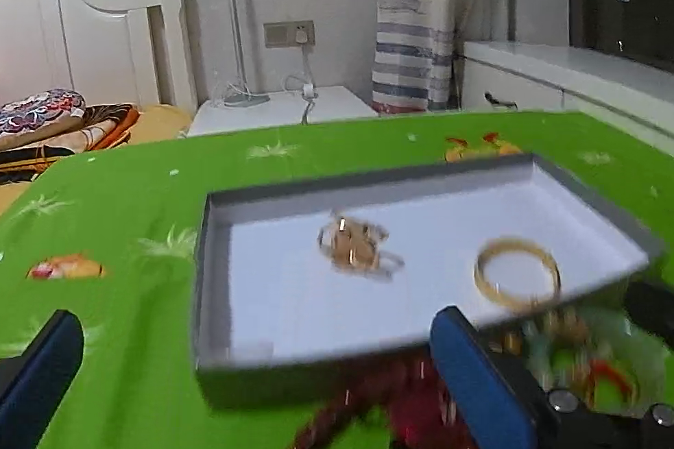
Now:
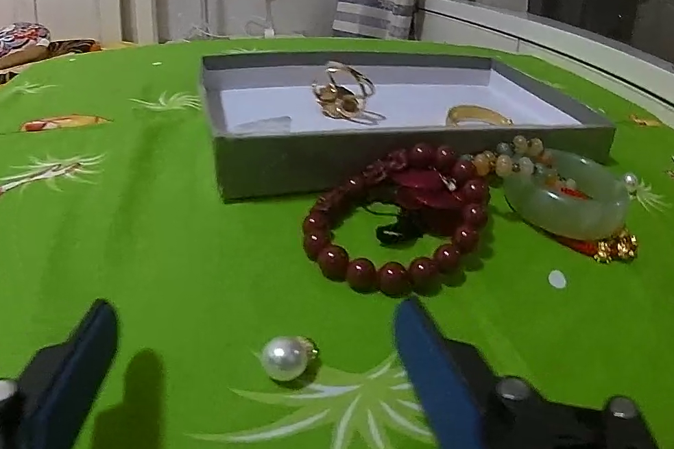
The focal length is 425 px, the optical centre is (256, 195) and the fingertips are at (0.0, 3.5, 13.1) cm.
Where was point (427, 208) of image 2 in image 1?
[417, 446]
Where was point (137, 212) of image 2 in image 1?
[126, 423]
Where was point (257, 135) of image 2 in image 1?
[237, 366]
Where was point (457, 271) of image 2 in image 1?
out of view
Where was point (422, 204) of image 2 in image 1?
[413, 440]
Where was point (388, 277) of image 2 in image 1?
out of view
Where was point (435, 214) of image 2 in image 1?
[426, 447]
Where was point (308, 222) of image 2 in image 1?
out of view
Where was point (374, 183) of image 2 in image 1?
[369, 399]
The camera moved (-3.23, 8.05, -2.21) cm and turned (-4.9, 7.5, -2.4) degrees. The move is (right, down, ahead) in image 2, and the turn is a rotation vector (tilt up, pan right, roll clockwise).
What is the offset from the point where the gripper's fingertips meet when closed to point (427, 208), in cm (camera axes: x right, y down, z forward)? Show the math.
Same point in image 1: (417, 446)
Lens distortion: too large to triangulate
Depth ≈ 16.9 cm
Right of the camera ≈ 7.2 cm
Down from the camera ≈ 0.5 cm
Offset = (right, down, depth) − fingertips = (7.2, 0.5, 16.9) − (0.0, 3.5, 13.1) = (7.2, -3.0, 3.8) cm
Between the fingers? no
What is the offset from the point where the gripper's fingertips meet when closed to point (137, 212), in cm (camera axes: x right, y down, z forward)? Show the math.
Same point in image 1: (126, 423)
Lens distortion: too large to triangulate
Depth ≈ 19.4 cm
Right of the camera ≈ -5.6 cm
Down from the camera ≈ 0.8 cm
Offset = (right, down, depth) − fingertips = (-5.6, 0.8, 19.4) − (0.0, 3.5, 13.1) = (-5.6, -2.7, 6.3) cm
Between the fingers? no
